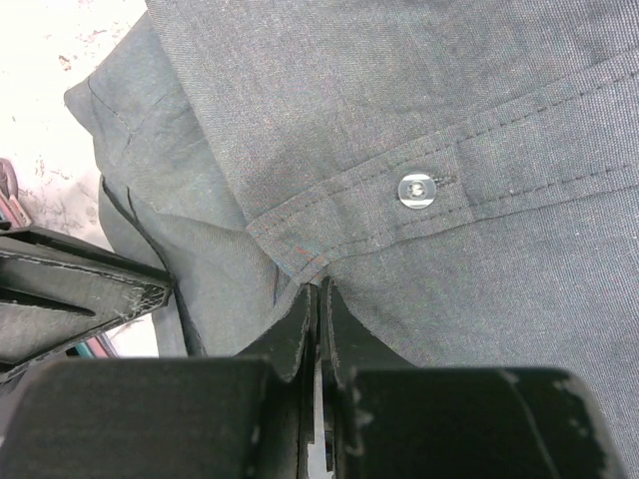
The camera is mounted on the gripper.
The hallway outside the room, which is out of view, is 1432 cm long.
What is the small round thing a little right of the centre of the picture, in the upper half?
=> It is a pale button sewn onto the cloth.
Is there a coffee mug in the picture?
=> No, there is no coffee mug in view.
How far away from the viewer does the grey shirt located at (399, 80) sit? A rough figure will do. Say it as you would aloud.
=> Eleven centimetres
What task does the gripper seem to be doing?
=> Handling or folding a garment.
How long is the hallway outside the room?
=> The hallway is 1432 cm long.
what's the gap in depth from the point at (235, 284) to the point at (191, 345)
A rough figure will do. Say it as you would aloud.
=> Four centimetres
